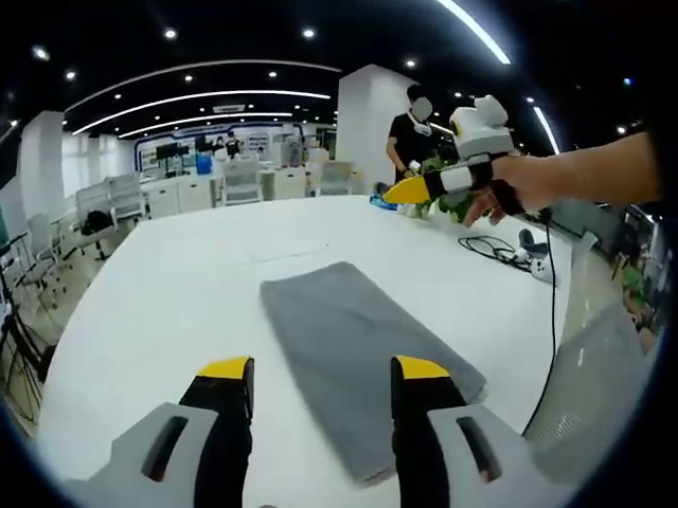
- What's the depth of the point at 257,432 in this frame?
- 173 mm
- From where this photo was taken, how far away is the standing person located at 408,138?
- 1520 mm
- I want the one farther from the camera, the grey towel located at 355,355 or the white table located at 170,286.
- The white table
- From this vantage point, how far off is the point at 244,223?
- 744 mm
- farther from camera: the point at 463,100 or the point at 332,394?
- The point at 463,100
- Has the point at 267,123 got more than 10000 mm of space between it and the camera?
- No
- So how far away from us is the point at 234,290 in this picture?
- 395 mm
